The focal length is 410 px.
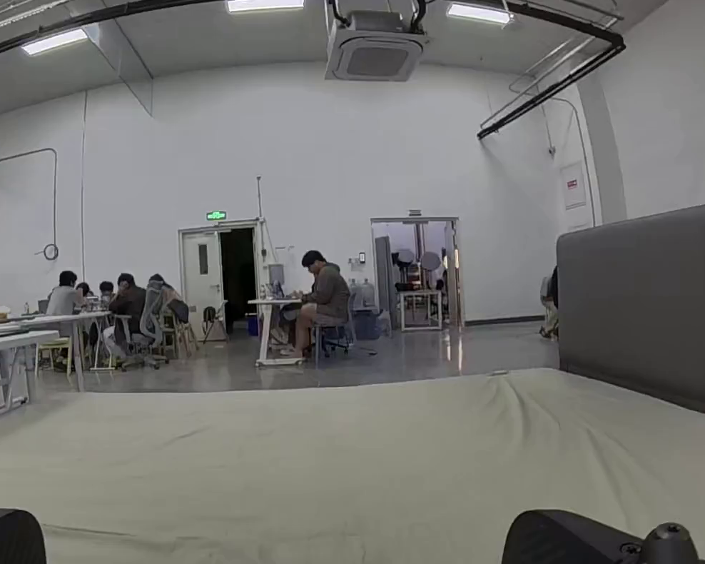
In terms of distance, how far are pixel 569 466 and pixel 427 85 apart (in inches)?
327.82

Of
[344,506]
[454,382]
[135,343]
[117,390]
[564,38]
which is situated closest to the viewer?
[344,506]

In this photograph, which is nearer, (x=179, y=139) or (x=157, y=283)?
(x=157, y=283)

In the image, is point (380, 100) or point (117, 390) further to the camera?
point (380, 100)

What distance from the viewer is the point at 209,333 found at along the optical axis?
22.000 feet

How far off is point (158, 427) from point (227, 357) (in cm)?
442.2

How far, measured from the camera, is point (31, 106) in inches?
246.76

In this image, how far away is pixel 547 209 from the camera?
7960mm

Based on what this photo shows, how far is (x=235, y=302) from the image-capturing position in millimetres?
7149

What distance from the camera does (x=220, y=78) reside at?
702.5 cm

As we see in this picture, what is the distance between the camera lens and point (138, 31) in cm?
530.3

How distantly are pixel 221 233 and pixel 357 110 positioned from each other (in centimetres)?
350.9

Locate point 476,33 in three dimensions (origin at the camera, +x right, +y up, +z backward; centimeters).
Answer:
(246.9, 454.4, -655.0)

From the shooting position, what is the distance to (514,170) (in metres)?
7.900

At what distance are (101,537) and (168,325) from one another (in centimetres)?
498.5

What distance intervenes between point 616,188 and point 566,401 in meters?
7.771

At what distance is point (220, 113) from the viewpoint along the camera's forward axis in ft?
23.004

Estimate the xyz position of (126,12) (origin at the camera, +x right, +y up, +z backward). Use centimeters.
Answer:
(-201.0, 269.8, -296.8)

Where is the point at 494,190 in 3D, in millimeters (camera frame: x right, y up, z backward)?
(2883, 1817, -7830)

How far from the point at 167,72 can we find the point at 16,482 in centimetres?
828.6

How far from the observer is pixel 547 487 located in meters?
0.581

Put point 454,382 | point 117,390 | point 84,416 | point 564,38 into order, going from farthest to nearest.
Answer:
point 564,38, point 117,390, point 454,382, point 84,416
